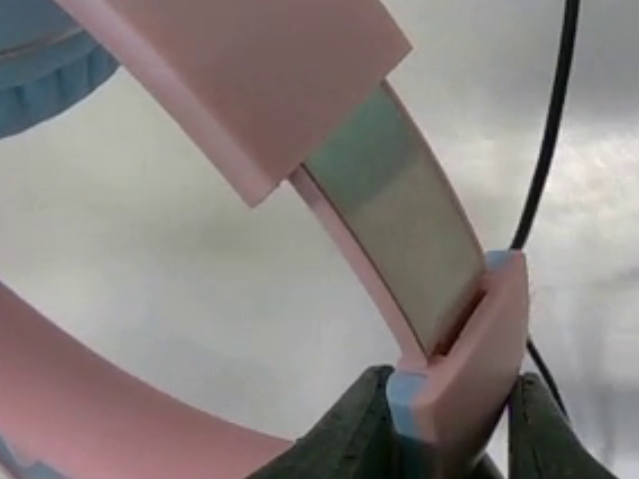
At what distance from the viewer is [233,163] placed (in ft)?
0.29

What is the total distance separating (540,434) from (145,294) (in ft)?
1.08

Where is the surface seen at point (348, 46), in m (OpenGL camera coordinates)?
(0.003, 0.020, -0.096)

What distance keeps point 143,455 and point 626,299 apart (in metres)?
0.15

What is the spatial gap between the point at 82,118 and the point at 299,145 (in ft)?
1.20

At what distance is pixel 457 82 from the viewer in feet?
1.01

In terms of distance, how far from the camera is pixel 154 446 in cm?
20.2

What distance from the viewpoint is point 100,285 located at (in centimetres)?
43.5

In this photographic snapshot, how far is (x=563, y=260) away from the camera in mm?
284

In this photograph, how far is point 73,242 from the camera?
1.467 feet

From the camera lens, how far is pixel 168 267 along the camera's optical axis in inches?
15.99

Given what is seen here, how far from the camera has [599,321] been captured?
27.7 cm

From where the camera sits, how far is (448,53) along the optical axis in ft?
1.02

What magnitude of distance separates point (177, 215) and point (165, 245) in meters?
0.01

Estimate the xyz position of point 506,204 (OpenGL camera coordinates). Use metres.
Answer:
(0.064, 0.012, -0.297)

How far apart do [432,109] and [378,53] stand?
221 mm

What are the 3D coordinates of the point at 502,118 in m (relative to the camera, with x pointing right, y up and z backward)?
(0.062, 0.041, -0.297)

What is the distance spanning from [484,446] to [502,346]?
0.067 feet
